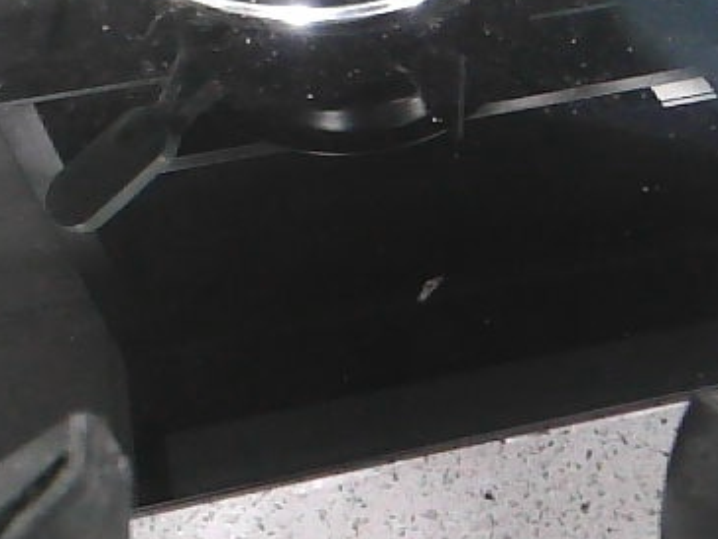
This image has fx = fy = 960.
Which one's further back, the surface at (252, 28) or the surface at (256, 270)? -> My answer is the surface at (252, 28).
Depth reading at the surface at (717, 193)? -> Roughly 286 mm from the viewpoint.
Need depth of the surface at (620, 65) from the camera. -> Around 314 mm.
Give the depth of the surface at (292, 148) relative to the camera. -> Its depth is about 302 mm.
